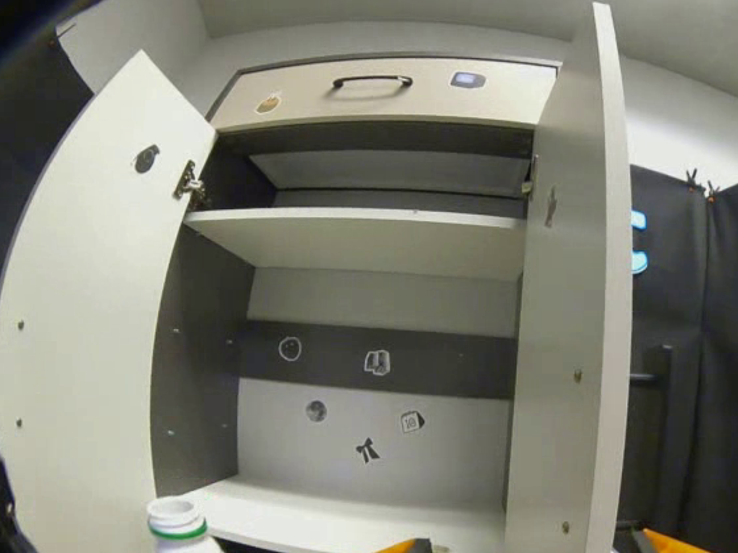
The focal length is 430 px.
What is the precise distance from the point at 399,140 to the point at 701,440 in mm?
1161

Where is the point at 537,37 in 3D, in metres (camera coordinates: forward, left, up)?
(1.674, -0.653, 1.389)

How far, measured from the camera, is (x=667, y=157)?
129.0 cm

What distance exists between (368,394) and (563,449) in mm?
541

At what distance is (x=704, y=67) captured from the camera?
5.031 feet

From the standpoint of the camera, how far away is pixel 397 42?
5.485 feet

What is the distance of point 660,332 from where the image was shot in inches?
37.62

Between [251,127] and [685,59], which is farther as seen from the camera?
[685,59]

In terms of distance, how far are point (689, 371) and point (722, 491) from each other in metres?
0.422

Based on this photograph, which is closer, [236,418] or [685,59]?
[236,418]

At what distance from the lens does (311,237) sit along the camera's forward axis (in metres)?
0.625

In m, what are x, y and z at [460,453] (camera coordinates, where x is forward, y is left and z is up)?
(0.658, -0.145, -0.347)

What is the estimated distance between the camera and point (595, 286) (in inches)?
7.73

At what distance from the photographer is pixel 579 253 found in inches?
9.16

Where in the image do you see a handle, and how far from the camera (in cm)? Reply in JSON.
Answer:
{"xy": [370, 79], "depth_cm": 58.0}

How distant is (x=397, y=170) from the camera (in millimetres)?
724

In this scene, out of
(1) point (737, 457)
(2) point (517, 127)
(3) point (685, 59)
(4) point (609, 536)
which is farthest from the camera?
(3) point (685, 59)

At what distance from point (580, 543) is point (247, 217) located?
21.86 inches
